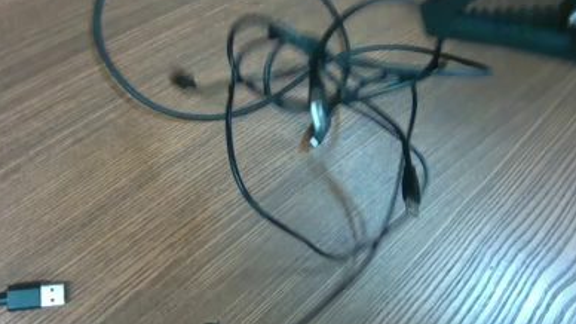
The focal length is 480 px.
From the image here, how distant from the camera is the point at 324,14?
1.434 feet

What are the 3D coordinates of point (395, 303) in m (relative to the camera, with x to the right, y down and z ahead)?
(0.083, 0.110, 0.367)

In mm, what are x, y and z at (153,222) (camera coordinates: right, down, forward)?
(-89, 40, 318)

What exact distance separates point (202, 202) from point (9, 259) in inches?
4.73

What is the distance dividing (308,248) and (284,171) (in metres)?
0.06

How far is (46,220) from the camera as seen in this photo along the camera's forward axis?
293mm

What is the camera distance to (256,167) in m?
0.36

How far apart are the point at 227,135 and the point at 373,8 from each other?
0.686ft

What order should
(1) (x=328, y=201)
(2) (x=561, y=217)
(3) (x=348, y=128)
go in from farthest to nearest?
(2) (x=561, y=217)
(3) (x=348, y=128)
(1) (x=328, y=201)

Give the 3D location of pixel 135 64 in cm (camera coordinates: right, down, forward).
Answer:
(-10.9, -7.0, 35.0)

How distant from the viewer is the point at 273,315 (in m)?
0.33

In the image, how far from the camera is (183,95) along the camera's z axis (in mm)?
356

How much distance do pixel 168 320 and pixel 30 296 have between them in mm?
80

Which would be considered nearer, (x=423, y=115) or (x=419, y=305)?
(x=419, y=305)

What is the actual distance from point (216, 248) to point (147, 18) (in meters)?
0.18

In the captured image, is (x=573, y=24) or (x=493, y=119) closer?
(x=573, y=24)

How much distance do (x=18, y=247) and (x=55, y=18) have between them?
15.9cm

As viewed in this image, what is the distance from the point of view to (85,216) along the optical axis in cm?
30.2

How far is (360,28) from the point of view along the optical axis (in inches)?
17.66

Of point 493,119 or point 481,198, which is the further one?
point 493,119

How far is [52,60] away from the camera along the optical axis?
327mm

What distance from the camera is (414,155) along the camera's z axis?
0.42 meters

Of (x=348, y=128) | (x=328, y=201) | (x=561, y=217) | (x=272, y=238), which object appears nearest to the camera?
(x=272, y=238)
